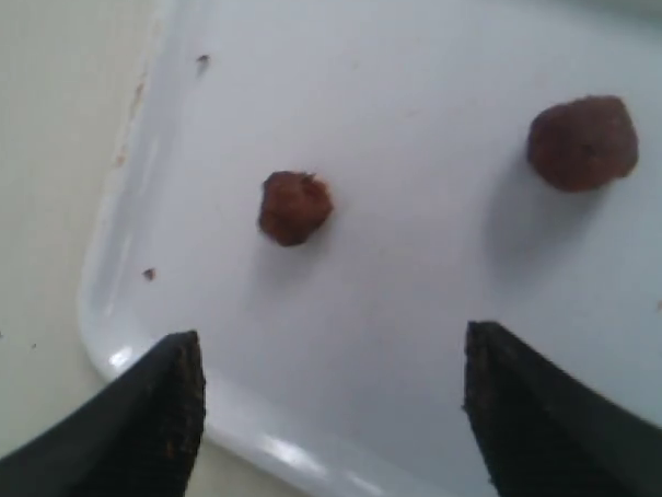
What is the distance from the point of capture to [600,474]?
0.218 ft

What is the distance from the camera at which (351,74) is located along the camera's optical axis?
177mm

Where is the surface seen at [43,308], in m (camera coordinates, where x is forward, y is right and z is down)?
(0.230, -0.122, 0.025)

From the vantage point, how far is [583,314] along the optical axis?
169 millimetres

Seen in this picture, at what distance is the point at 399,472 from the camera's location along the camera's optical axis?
19.3 centimetres

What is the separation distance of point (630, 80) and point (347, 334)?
0.387ft

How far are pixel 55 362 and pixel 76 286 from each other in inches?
1.43

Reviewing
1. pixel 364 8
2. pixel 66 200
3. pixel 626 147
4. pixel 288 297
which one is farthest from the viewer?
pixel 66 200

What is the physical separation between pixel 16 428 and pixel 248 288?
0.135 m

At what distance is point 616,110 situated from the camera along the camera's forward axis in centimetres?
14.1

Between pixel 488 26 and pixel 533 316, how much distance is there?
9.1 centimetres

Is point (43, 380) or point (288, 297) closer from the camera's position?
point (288, 297)

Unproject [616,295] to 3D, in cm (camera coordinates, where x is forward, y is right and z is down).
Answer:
(16.5, 8.6, 1.4)

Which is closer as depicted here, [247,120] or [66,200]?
[247,120]

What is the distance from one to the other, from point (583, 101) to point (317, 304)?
4.13 inches

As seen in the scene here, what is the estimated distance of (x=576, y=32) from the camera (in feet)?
0.520

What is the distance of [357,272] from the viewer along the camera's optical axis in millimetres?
186

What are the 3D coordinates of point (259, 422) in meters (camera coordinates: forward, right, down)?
(0.205, -0.027, 0.065)

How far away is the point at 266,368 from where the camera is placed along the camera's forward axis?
7.98 inches

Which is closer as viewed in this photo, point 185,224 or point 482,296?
point 482,296

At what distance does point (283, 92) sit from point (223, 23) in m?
0.033

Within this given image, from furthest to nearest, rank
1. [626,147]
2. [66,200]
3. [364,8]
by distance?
[66,200], [364,8], [626,147]

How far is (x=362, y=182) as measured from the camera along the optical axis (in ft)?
0.593
